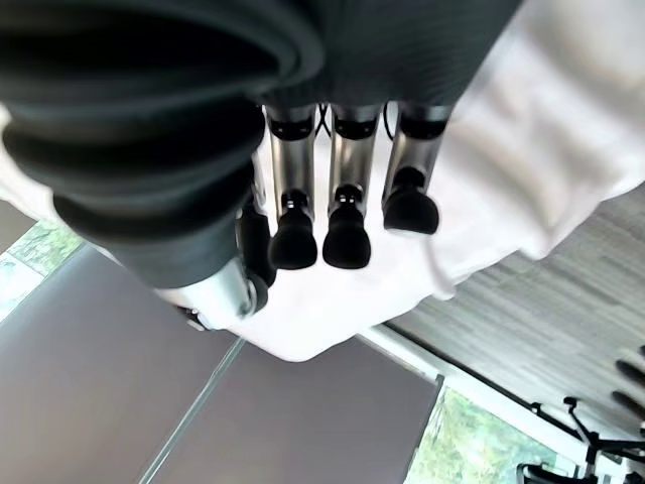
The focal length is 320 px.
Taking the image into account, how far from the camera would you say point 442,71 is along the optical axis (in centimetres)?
7.2

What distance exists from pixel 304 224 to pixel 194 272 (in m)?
0.053

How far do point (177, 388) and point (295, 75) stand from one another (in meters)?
1.441

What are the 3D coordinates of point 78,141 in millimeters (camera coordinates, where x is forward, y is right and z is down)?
(53, -38, -19)

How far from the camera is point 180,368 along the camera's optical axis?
4.328ft

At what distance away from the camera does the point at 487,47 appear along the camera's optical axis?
0.068 m

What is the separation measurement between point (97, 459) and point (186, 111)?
150.0cm

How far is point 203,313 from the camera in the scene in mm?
108

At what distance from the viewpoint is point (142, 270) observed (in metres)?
0.082

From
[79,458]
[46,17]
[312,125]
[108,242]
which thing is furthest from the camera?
[79,458]

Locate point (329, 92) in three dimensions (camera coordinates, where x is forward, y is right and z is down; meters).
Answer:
(0.077, 0.005, -0.040)

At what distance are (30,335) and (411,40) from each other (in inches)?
64.90

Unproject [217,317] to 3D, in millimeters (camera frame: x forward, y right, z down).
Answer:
(112, -32, 21)

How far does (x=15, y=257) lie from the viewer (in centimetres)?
133.7

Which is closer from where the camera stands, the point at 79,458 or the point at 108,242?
the point at 108,242

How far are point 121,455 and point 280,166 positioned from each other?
1.438m

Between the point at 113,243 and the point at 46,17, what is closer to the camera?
the point at 46,17

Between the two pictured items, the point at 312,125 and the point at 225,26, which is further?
the point at 312,125

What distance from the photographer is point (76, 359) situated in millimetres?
1244

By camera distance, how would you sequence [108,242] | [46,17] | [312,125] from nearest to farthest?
[46,17], [108,242], [312,125]

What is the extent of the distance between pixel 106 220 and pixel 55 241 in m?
1.713

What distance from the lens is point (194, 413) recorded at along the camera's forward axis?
4.148 ft

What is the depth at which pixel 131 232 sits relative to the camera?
0.227ft
